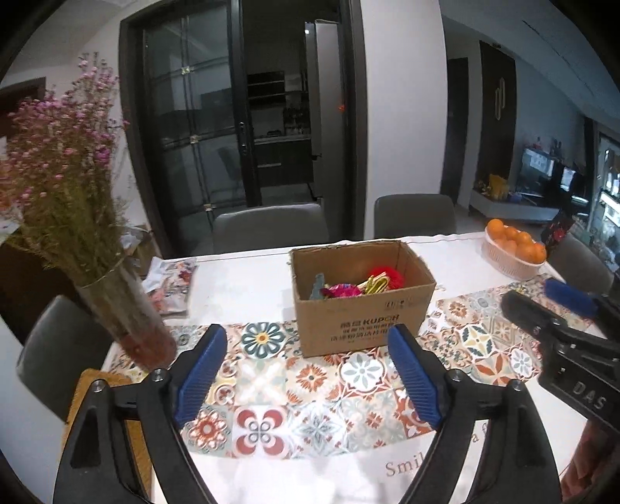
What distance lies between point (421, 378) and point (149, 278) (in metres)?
0.66

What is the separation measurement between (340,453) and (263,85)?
369.3 centimetres

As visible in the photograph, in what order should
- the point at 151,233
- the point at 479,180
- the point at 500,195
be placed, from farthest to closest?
the point at 479,180 > the point at 500,195 > the point at 151,233

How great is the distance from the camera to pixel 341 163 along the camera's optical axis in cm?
158.7

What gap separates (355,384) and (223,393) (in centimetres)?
23.5

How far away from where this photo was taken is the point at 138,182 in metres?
1.27

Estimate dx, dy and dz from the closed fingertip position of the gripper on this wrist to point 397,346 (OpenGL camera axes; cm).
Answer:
(4.5, -0.6, 2.4)

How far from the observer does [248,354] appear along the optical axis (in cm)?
43.4

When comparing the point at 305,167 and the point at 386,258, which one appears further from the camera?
the point at 305,167

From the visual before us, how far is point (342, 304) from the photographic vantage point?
34.3 cm

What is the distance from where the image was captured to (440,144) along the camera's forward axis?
1.29 meters

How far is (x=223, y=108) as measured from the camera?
118.8cm

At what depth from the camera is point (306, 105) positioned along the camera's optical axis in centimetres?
288.4

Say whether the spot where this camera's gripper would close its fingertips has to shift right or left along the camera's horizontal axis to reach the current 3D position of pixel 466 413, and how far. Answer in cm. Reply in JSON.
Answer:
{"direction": "right", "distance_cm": 5.5}

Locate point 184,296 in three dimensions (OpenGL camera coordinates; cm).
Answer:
(-31.0, -8.1, -54.0)

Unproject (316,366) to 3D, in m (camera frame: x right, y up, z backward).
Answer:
(0.016, -0.187, -0.409)

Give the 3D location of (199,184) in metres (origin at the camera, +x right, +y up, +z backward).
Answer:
(-0.751, 0.550, -1.474)

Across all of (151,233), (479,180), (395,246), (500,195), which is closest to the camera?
(395,246)

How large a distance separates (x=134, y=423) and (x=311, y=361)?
0.34 meters

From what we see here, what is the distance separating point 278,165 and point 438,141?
7.624 feet

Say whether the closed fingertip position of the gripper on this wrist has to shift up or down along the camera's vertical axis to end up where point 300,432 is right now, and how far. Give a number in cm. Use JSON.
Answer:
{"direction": "down", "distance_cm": 23.0}

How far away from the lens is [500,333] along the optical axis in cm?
40.2

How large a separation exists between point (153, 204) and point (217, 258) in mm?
1178

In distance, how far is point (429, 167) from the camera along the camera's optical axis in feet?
4.59

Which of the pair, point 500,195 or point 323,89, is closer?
point 323,89

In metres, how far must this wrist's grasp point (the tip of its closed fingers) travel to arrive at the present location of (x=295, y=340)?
0.35

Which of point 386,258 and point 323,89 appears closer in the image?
point 386,258
